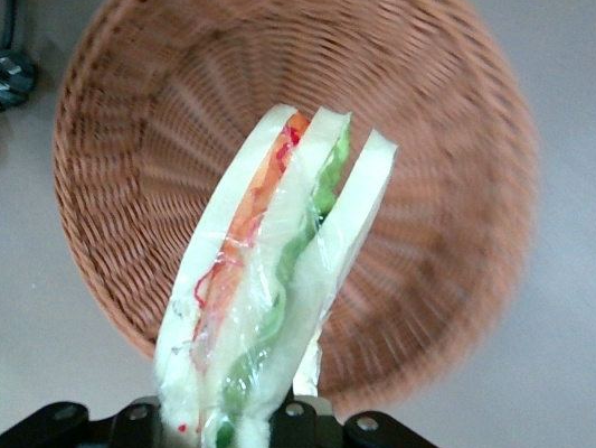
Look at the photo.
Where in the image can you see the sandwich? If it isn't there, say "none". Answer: (273, 286)
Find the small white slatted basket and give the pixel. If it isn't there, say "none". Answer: none
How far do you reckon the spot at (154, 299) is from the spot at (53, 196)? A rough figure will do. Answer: about 5 in
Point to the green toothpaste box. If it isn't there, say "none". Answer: none
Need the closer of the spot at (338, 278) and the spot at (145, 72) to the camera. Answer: the spot at (338, 278)
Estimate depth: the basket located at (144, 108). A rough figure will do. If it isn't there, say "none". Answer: about 12 in
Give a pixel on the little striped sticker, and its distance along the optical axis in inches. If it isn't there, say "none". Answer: none
